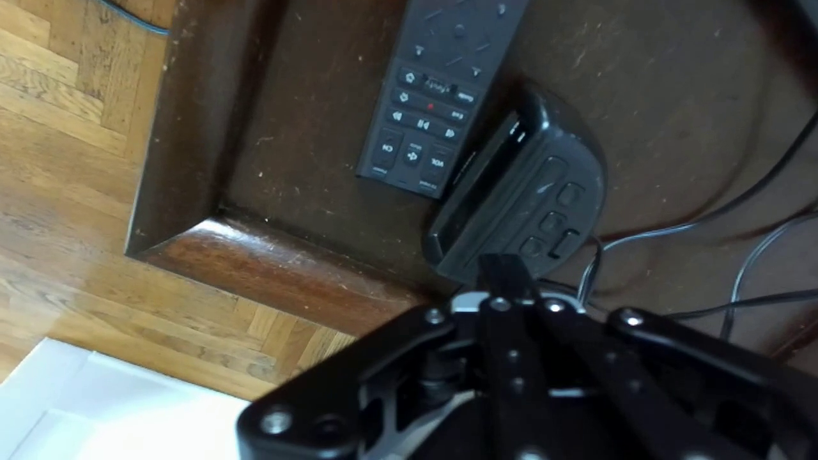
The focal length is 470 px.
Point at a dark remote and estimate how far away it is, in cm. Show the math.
Pixel: (455, 37)
Edge pixels: (388, 70), (483, 100)
Size in pixels = √((483 - 388)² + (100 - 70)²) = 100 px
Physical size ≈ 4.3 cm
Depth = focal length · physical size / size in pixels = 470 · 4.3 / 100 = 20.2 cm
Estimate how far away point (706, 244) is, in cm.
27.4
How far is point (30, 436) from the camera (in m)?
1.109
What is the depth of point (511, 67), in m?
0.217
